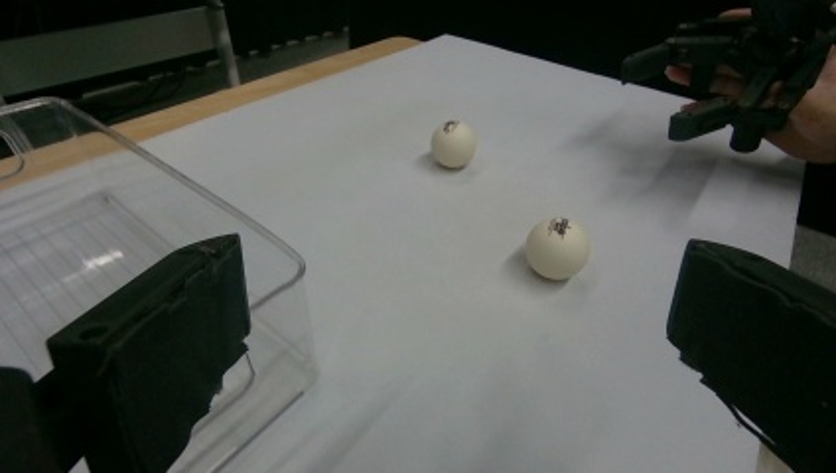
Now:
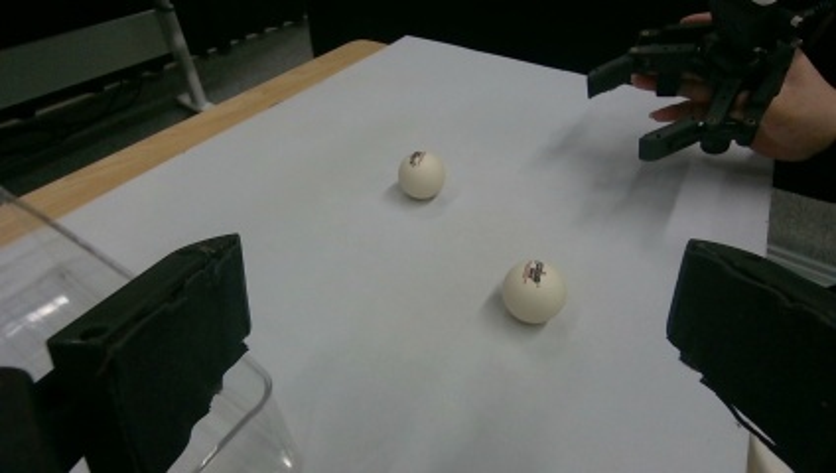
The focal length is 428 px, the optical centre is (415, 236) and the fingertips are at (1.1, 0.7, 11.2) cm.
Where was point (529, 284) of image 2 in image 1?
[554, 237]
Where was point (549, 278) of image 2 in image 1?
[574, 233]
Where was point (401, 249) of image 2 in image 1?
[428, 208]
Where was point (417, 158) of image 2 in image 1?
[450, 126]
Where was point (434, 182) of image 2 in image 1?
[466, 151]
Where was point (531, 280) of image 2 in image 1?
[556, 233]
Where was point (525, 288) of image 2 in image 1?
[549, 241]
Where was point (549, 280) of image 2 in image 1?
[574, 234]
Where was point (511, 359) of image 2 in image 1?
[531, 310]
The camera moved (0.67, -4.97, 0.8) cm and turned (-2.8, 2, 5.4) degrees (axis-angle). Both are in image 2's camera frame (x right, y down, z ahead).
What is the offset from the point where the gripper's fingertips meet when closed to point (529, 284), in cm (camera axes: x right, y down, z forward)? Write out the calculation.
Same point in image 1: (554, 237)
Lens distortion: small
With the camera's turn undone = (554, 237) rotated by (2.8, -2, -5.4) degrees = (536, 204)
Shift in y = 204 - 284 = -80 px
Pixels from centre = 204 - 236 = -32 px
Depth = (focal length * move down - pixels from centre * move ahead) / shift = (428 * (-4.97) - (-32) * 0.8) / (-80) = (-2127.16 - (-25.6)) / (-80) = -2101.56 / (-80) = 26.3 cm
Right of the camera = (x - centre x) * depth / focal length = (529 - 415) * 26.3 / 428 = 7.0 cm
Down from the camera = (y - centre y) * depth / focal length = (284 - 236) * 26.3 / 428 = 2.9 cm
From the fingertips = (right, down, depth) - fingertips = (7.0, 2.9, 26.3) - (1.1, 0.7, 11.2) = (5.9, 2.2, 15.1) cm
If I closed now, would that point be between the fingertips? no
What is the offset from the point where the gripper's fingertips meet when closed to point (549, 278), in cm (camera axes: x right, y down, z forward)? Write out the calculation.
Same point in image 1: (574, 233)
Lens distortion: small
With the camera's turn undone = (574, 233) rotated by (2.8, -2, -5.4) degrees = (556, 198)
Shift in y = 198 - 278 = -80 px
Pixels from centre = 198 - 236 = -38 px
Depth = (focal length * move down - pixels from centre * move ahead) / shift = (428 * (-4.97) - (-38) * 0.8) / (-80) = (-2127.16 - (-30.4)) / (-80) = -2096.76 / (-80) = 26.2 cm
Right of the camera = (x - centre x) * depth / focal length = (549 - 415) * 26.2 / 428 = 8.2 cm
Down from the camera = (y - centre y) * depth / focal length = (278 - 236) * 26.2 / 428 = 2.6 cm
From the fingertips = (right, down, depth) - fingertips = (8.2, 2.6, 26.2) - (1.1, 0.7, 11.2) = (7.1, 1.9, 15.0) cm
If I closed now, would that point be between the fingertips? no
